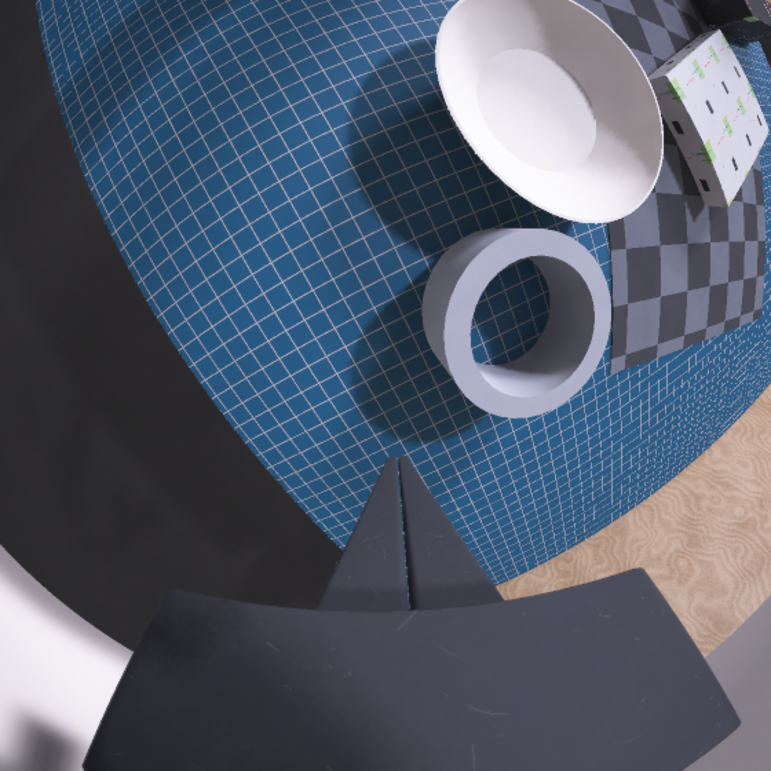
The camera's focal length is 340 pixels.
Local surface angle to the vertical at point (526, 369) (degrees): 0
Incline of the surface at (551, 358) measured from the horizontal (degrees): 90
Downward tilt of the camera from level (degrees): 65
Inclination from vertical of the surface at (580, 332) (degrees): 0
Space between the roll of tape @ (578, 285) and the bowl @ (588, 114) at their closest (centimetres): 1
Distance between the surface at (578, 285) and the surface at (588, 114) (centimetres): 12
